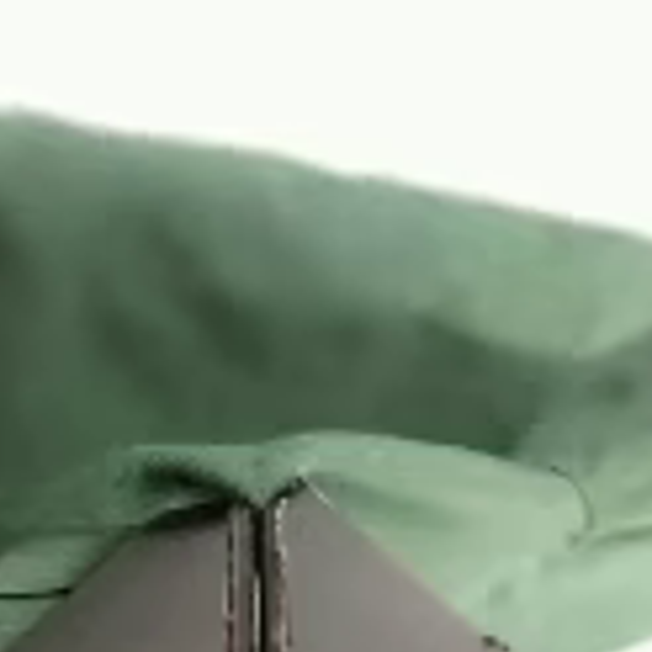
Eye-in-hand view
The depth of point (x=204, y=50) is 8.9 in.
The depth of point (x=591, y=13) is 12.3 in.
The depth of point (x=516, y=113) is 12.0 in.
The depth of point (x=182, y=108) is 8.9 in.
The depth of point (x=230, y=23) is 9.2 in.
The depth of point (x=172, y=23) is 8.8 in.
